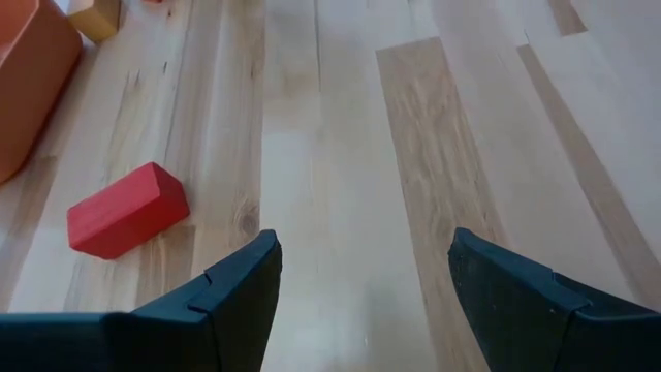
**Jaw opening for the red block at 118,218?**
0.040 m

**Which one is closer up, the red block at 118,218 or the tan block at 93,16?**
the red block

